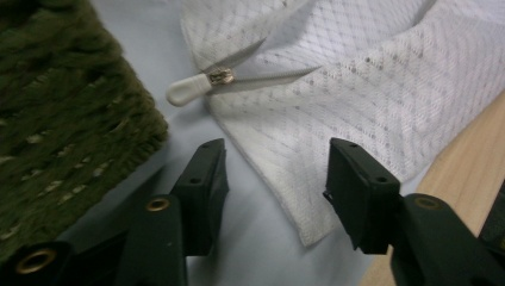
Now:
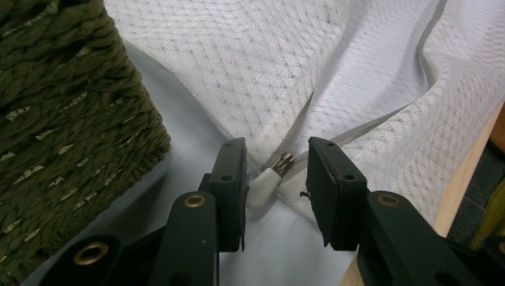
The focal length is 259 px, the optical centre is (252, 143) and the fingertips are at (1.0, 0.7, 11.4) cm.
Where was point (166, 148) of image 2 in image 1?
[162, 136]
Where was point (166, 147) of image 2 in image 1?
[162, 135]
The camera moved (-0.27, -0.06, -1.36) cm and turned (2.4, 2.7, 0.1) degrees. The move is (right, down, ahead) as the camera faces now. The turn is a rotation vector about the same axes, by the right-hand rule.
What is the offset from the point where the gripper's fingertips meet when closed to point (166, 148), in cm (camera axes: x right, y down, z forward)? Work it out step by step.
In image 1: (162, 136)
Lens distortion: small
With the camera's turn undone = (162, 136) rotated by (-2.4, -2.7, -0.1) degrees = (148, 147)
Disparity in x = 148 - 166 = -18 px
Pixels from centre = 148 - 252 = -104 px
Depth = (focal length * move right - pixels from centre * move ahead) / disparity = (259 * (-0.27) - (-104) * (-1.36)) / (-18) = (-69.93 - 141.44) / (-18) = -211.37 / (-18) = 11.7 cm
Right of the camera = (x - centre x) * depth / focal length = (166 - 252) * 11.7 / 259 = -3.9 cm
Down from the camera = (y - centre y) * depth / focal length = (148 - 143) * 11.7 / 259 = 0.2 cm
Offset = (right, down, depth) - fingertips = (-3.9, 0.2, 11.7) - (1.0, 0.7, 11.4) = (-4.9, -0.5, 0.3) cm
Is that point where the fingertips would close? maybe
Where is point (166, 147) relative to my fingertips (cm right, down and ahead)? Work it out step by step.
In image 1: (162, 135)
Lens distortion: small
With the camera's turn undone = (162, 135) rotated by (-2.4, -2.7, -0.1) degrees = (148, 146)
Disparity in x = 148 - 166 = -18 px
Pixels from centre = 148 - 252 = -104 px
Depth = (focal length * move right - pixels from centre * move ahead) / disparity = (259 * (-0.27) - (-104) * (-1.36)) / (-18) = (-69.93 - 141.44) / (-18) = -211.37 / (-18) = 11.7 cm
Right of the camera = (x - centre x) * depth / focal length = (166 - 252) * 11.7 / 259 = -3.9 cm
Down from the camera = (y - centre y) * depth / focal length = (147 - 143) * 11.7 / 259 = 0.2 cm
Offset = (right, down, depth) - fingertips = (-3.9, 0.2, 11.7) - (1.0, 0.7, 11.4) = (-4.9, -0.5, 0.3) cm
Is that point where the fingertips would close? maybe
